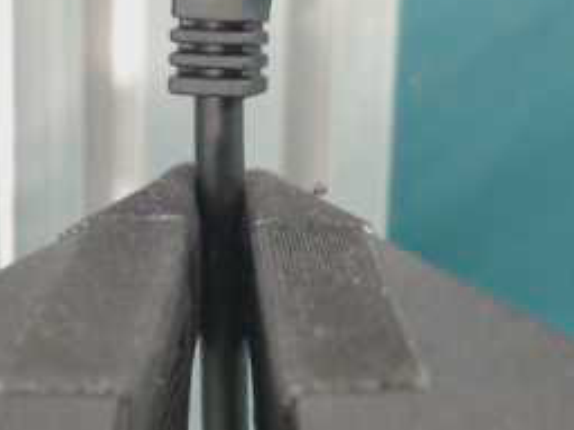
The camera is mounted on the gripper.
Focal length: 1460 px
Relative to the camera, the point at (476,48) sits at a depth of 24 cm.
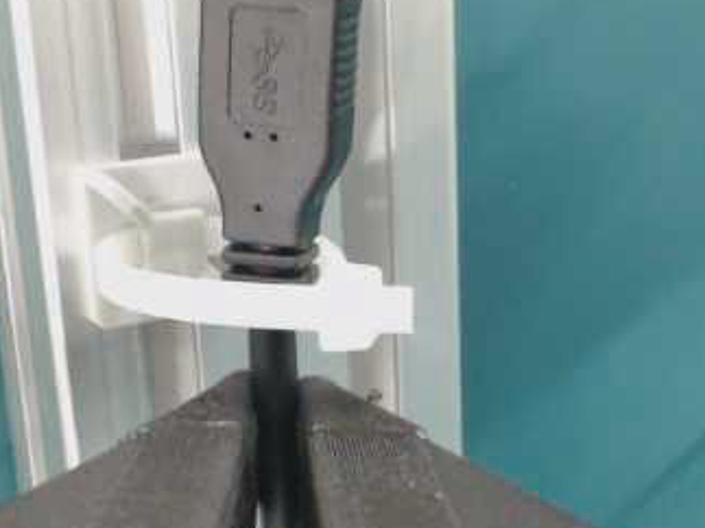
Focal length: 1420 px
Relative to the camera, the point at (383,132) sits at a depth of 19 cm.
